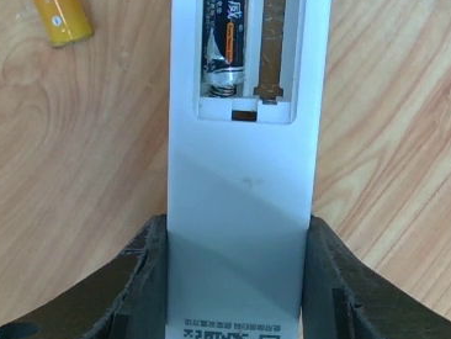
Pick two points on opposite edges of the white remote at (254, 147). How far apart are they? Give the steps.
Physical size ≈ 3.5 cm
Endpoints: (168, 145), (317, 149)
Apparent size = √((317 − 168)² + (149 − 145)²) = 149 px
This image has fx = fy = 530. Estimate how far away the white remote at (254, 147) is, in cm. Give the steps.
Distance from the camera = focal length × physical size ÷ apparent size = 530 × 3.5 ÷ 149 = 12.4 cm
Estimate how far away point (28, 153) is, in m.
0.145
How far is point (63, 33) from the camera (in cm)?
13.0
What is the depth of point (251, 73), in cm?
12.6
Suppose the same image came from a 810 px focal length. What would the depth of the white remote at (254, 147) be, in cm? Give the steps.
Distance from the camera = focal length × physical size ÷ apparent size = 810 × 3.5 ÷ 149 = 19.0 cm
